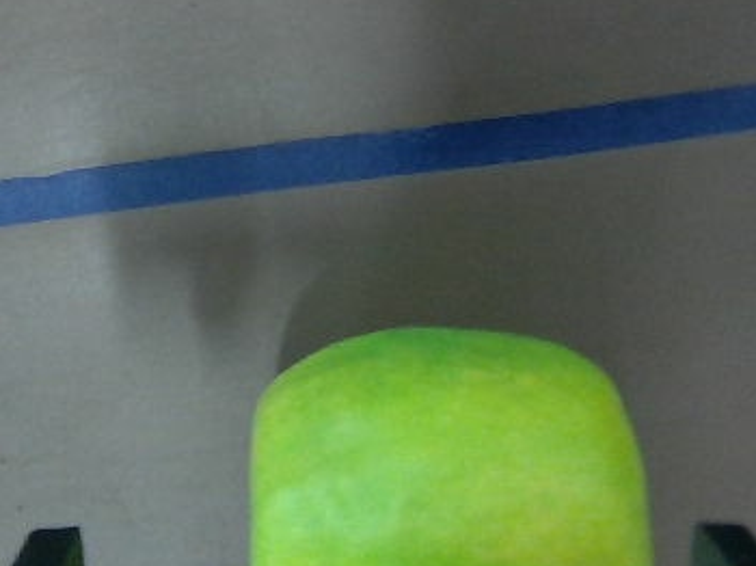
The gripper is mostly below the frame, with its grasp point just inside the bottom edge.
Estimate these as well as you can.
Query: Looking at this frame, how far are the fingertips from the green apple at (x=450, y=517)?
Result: 1.3 cm
